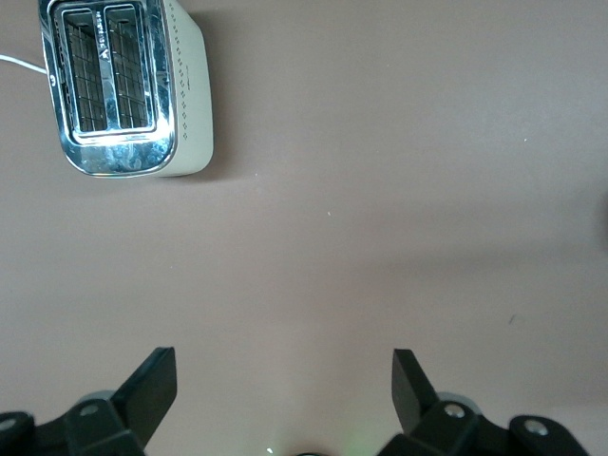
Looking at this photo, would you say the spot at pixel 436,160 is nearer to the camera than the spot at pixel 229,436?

yep

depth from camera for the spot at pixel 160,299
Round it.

about 26 inches

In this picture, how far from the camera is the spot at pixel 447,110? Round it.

about 23 inches

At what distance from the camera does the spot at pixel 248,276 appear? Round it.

about 26 inches

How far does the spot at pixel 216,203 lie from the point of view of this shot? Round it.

about 25 inches

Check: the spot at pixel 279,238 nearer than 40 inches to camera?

yep

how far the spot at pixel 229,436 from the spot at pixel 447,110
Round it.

about 28 inches

